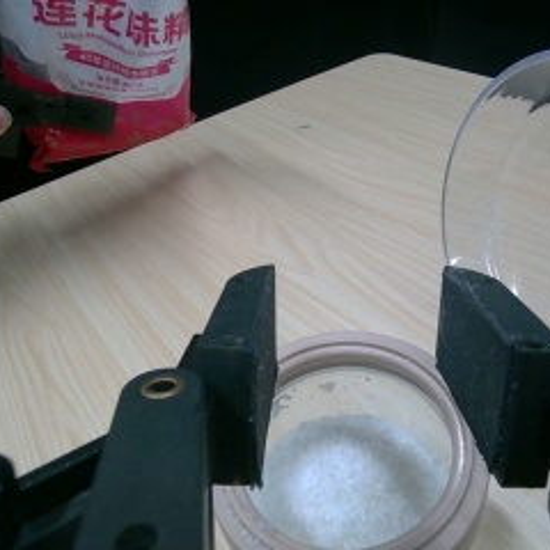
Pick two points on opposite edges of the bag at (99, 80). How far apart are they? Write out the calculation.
Physical span ≈ 11.7 cm
Opposite edges: (18, 84), (189, 77)
Span in pixels = √((189 − 18)² + (84 − 77)²) = 171 px
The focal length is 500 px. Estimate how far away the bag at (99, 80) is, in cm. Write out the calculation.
Depth = focal length × physical span ÷ span in pixels = 500 × 11.7 ÷ 171 = 34.2 cm
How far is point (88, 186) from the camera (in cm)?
47.0
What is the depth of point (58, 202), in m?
0.45
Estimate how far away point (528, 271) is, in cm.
14.8
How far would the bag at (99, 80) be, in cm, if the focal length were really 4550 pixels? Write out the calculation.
Depth = focal length × physical span ÷ span in pixels = 4550 × 11.7 ÷ 171 = 311.3 cm
